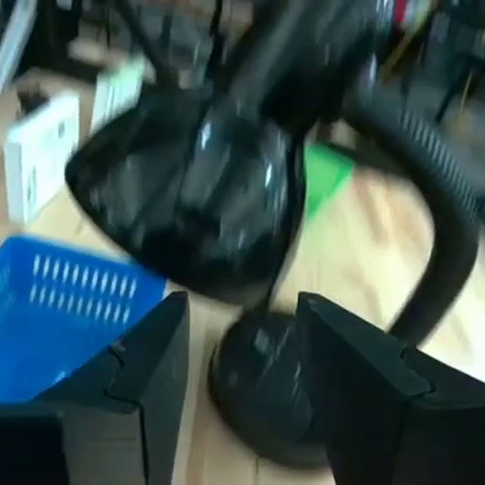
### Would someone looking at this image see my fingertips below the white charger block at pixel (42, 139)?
Yes.

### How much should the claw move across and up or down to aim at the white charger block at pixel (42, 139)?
I'd say 16.2 centimetres left and 0.1 centimetres up.

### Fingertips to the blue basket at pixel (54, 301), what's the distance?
approx 25.0 centimetres

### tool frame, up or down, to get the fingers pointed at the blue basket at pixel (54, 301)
Move the gripper down.

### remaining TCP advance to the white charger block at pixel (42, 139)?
About 30.2 centimetres, forward only.

